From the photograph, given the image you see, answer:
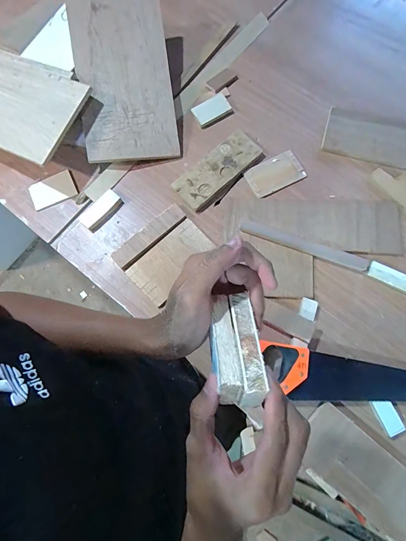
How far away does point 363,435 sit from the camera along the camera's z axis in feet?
1.947

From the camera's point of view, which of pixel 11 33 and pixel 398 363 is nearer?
pixel 398 363

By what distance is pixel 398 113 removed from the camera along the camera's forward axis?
794 mm

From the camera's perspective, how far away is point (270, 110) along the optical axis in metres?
0.813

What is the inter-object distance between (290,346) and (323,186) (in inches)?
16.32

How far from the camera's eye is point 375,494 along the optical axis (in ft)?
1.862

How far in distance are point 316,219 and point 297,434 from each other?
61.4 centimetres

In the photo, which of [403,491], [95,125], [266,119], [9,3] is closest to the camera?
[403,491]

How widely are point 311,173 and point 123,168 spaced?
0.482m

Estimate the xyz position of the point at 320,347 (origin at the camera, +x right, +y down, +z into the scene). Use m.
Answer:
(0.261, 0.172, 0.656)

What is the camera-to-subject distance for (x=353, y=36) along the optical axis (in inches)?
34.47

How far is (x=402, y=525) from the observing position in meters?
0.560

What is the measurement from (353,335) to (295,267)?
19.8 centimetres

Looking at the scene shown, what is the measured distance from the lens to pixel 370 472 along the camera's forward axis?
1.889 ft

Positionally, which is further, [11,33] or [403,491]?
[11,33]

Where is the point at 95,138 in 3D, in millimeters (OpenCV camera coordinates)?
(-266, -325, 729)

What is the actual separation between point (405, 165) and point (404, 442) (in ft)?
2.125

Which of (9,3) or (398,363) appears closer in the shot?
(398,363)

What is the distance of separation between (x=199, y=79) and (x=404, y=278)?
74.0 cm

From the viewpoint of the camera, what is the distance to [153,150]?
764 millimetres

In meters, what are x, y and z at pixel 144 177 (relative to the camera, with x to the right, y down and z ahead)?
(-0.152, -0.237, 0.762)

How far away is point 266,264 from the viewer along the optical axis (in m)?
0.250

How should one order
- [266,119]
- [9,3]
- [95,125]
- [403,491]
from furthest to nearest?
[9,3]
[266,119]
[95,125]
[403,491]
